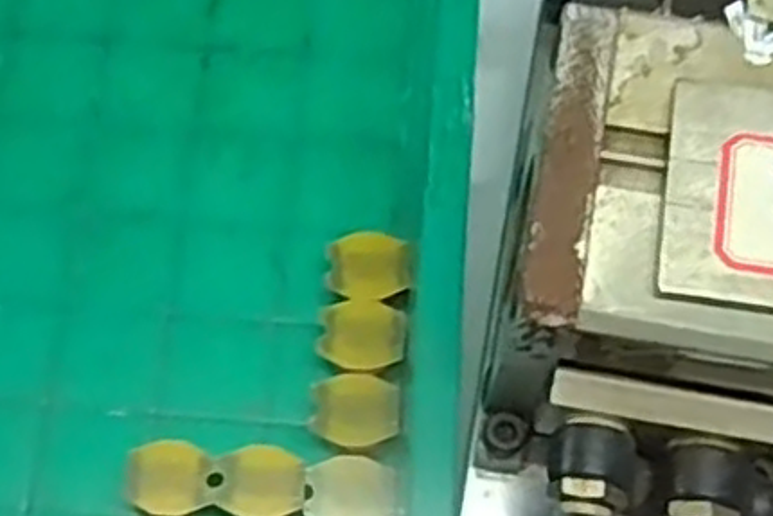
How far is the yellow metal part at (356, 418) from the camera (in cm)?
38.4
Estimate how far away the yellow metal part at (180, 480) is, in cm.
37.6
